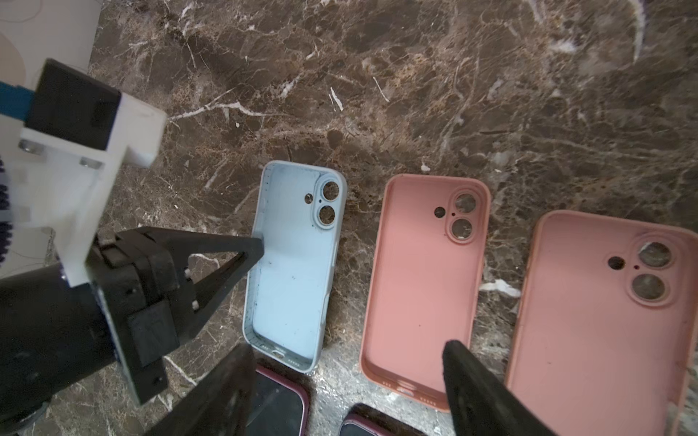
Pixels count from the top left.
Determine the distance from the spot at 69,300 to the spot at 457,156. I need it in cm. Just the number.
23.5
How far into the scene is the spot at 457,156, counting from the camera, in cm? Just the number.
18.5
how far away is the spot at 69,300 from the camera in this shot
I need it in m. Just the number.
0.111
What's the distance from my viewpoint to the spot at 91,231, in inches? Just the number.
4.6
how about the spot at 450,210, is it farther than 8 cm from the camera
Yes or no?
yes
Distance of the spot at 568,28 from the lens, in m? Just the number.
0.167
